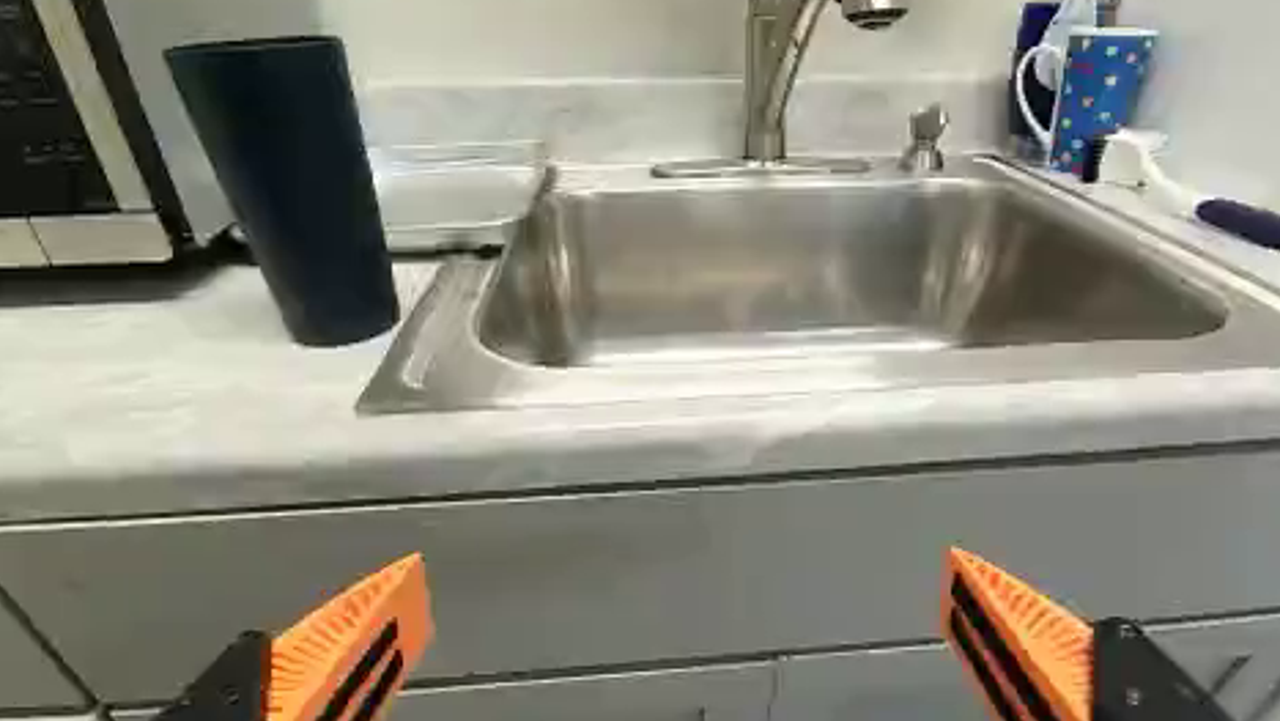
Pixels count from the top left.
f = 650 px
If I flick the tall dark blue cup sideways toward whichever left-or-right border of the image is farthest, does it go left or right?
right
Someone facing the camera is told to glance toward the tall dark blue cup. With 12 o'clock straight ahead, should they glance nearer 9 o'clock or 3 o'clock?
3 o'clock
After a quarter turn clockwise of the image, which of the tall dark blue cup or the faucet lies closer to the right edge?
the faucet
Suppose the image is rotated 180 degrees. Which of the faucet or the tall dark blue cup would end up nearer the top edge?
the tall dark blue cup
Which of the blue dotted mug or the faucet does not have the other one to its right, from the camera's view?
the blue dotted mug
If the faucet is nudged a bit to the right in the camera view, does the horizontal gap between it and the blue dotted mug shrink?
yes
